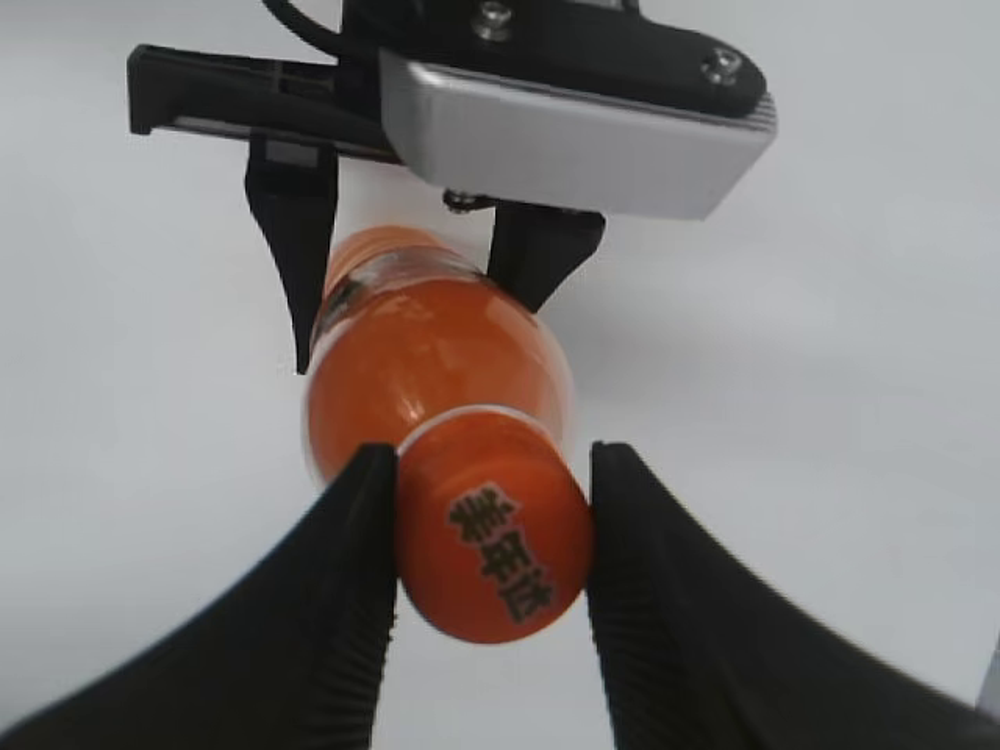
Judging by eye, the orange cap @ (492, 547) is 4.3 in from the camera.
